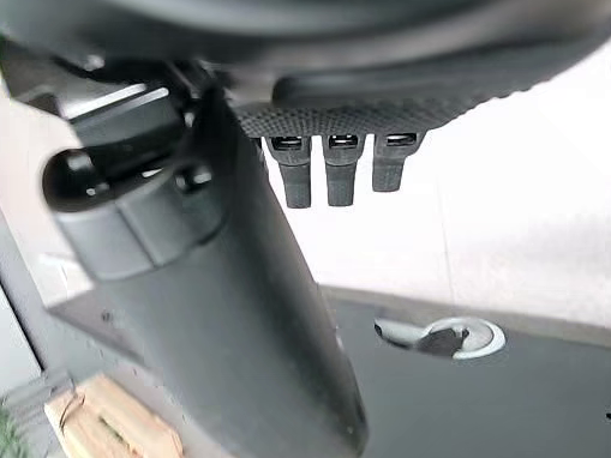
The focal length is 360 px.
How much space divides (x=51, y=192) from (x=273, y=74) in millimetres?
35

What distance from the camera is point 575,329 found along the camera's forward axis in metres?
0.553

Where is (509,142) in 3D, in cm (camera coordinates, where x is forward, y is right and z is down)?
(53.7, 29.3, -12.5)

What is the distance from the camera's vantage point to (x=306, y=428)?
0.226ft

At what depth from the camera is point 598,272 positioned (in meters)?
0.517

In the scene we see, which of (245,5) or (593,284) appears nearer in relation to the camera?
(245,5)

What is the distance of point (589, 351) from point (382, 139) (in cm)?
56.5

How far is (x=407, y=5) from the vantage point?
0.044m

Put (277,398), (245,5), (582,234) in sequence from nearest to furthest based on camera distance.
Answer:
(245,5) → (277,398) → (582,234)

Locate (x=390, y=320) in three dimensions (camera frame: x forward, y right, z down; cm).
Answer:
(70.1, 16.3, 17.9)

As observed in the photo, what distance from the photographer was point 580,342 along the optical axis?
21.45 inches

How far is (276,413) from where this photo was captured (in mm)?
65

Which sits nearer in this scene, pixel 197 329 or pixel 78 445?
pixel 197 329

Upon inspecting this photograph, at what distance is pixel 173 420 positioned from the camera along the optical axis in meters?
0.729

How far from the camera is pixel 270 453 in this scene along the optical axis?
6.9 centimetres

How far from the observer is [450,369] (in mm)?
538

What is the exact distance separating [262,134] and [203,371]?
69 millimetres

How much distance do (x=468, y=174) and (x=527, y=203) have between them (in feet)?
0.305

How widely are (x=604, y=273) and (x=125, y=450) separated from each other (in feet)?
2.926

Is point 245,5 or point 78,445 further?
point 78,445

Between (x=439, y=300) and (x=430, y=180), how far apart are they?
0.226m

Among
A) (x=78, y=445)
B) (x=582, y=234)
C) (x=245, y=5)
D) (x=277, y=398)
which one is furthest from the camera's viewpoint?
(x=78, y=445)

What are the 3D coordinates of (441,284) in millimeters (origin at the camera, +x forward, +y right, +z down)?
(666, 246, 103)
